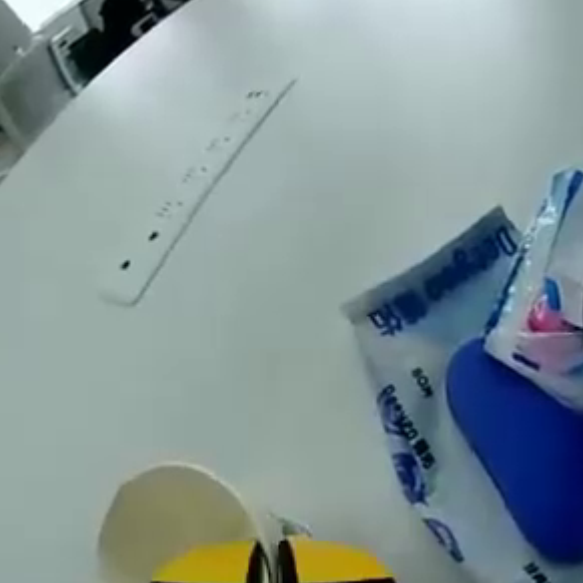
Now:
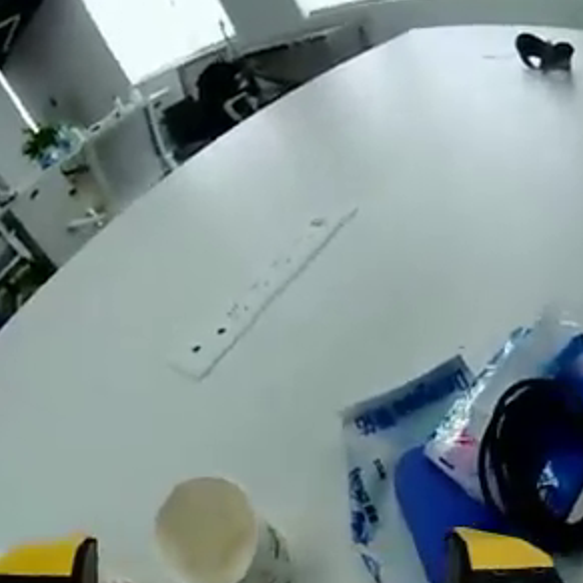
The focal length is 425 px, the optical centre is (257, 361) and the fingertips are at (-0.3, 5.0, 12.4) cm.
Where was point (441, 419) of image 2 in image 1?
[502, 297]
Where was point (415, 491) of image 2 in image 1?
[483, 409]
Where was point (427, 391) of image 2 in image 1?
[471, 259]
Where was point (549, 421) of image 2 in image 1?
out of view
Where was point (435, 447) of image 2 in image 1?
[502, 339]
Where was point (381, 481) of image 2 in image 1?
[427, 401]
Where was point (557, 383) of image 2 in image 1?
out of view
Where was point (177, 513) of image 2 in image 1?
[125, 522]
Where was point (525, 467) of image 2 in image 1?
out of view
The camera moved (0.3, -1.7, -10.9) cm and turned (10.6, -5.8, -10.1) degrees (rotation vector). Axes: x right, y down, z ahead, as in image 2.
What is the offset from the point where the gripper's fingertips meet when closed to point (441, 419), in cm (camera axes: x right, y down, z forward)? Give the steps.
In image 1: (502, 297)
Lens distortion: large, but it mostly cancels out here
Without the rotation = (502, 297) rotated by (-10.6, 5.8, 10.1) degrees = (564, 425)
Shift in x = 564 - 441 = 123 px
Pixels from centre = 564 - 257 = 307 px
Depth = (focal length * move right - pixels from centre * move ahead) / shift = (425 * 0.3 - 307 * (-10.9)) / 123 = (127.5 - (-3346.3)) / 123 = 3473.8 / 123 = 28.2 cm
Right of the camera ≈ 13.3 cm
Down from the camera ≈ 4.2 cm
Offset = (right, down, depth) - fingertips = (13.3, 4.2, 28.2) - (-0.3, 5.0, 12.4) = (13.6, -0.8, 15.8) cm
If I closed now, would that point be between the fingertips? no
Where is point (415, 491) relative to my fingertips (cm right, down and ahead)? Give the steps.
In image 1: (483, 409)
Lens distortion: large, but it mostly cancels out here
Without the rotation = (483, 409) rotated by (-10.6, 5.8, 10.1) degrees = (534, 545)
Shift in x = 534 - 415 = 119 px
Pixels from centre = 534 - 257 = 277 px
Depth = (focal length * move right - pixels from centre * move ahead) / shift = (425 * 0.3 - 277 * (-10.9)) / 119 = (127.5 - (-3019.3)) / 119 = 3146.8 / 119 = 26.4 cm
Right of the camera ≈ 10.8 cm
Down from the camera ≈ 8.9 cm
Offset = (right, down, depth) - fingertips = (10.8, 8.9, 26.4) - (-0.3, 5.0, 12.4) = (11.1, 3.9, 14.0) cm
If I closed now, would that point be between the fingertips? no
